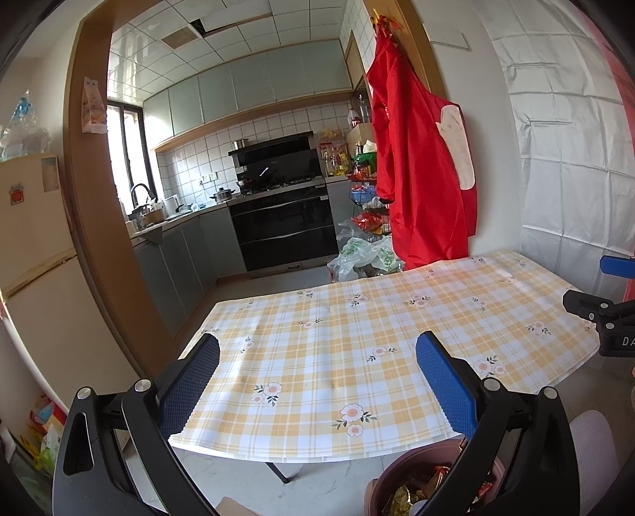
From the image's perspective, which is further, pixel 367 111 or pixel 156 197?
pixel 156 197

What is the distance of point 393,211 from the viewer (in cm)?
90.8

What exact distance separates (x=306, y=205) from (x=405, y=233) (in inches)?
52.53

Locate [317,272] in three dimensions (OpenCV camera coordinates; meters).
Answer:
(0.017, 0.077, 2.180)

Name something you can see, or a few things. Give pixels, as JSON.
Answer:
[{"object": "fridge", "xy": [36, 254]}]

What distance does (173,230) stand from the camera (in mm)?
1638

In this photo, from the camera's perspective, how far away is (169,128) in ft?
6.515

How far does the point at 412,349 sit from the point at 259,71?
8.536 feet

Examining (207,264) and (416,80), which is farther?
(207,264)

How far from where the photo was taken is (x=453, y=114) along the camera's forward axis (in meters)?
0.573

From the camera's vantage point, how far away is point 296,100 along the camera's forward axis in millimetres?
2006

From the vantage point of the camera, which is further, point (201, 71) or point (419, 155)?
point (201, 71)

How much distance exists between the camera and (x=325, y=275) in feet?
6.832

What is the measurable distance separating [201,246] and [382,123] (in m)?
1.885

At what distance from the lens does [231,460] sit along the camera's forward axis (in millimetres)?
673

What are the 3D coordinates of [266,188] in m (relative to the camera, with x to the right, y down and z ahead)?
(-0.453, -0.695, 2.161)

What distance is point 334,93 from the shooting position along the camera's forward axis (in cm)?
196.2

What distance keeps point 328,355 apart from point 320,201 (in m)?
1.759
